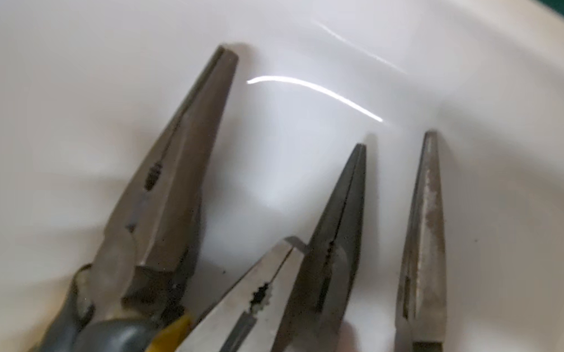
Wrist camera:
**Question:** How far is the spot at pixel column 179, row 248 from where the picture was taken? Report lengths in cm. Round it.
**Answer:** Around 10 cm

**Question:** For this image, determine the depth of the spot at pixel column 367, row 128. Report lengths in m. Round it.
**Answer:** Around 0.11 m

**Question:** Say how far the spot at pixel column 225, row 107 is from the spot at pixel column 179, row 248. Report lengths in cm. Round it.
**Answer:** Around 4 cm

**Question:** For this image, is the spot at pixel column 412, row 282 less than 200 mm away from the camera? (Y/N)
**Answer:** Y

